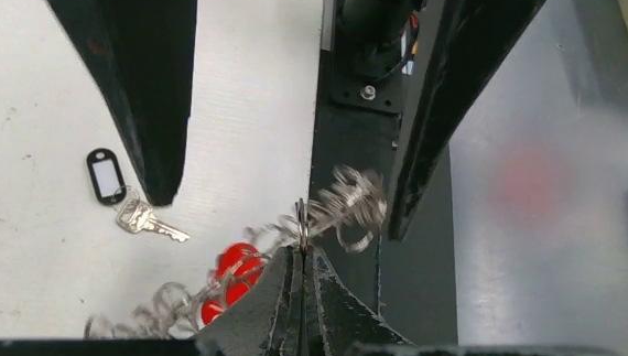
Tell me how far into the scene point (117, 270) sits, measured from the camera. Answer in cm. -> About 31.0 cm
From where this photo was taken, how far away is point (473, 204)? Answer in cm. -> About 42.9 cm
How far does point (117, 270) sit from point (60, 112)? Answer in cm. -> About 12.8 cm
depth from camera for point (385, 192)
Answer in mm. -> About 402 mm
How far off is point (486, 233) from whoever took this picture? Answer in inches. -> About 16.5 in
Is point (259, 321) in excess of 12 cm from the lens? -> No
